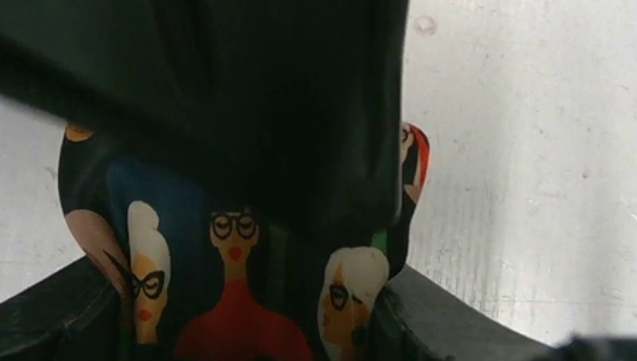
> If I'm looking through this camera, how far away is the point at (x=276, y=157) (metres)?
Roughly 0.075 m.
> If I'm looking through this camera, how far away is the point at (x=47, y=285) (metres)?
Roughly 0.093 m.
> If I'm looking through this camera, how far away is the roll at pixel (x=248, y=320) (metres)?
Roughly 0.091 m.
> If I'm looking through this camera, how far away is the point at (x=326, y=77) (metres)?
Roughly 0.070 m.
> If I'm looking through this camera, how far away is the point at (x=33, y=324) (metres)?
Roughly 0.075 m.
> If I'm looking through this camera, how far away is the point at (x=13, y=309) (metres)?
Roughly 0.082 m.
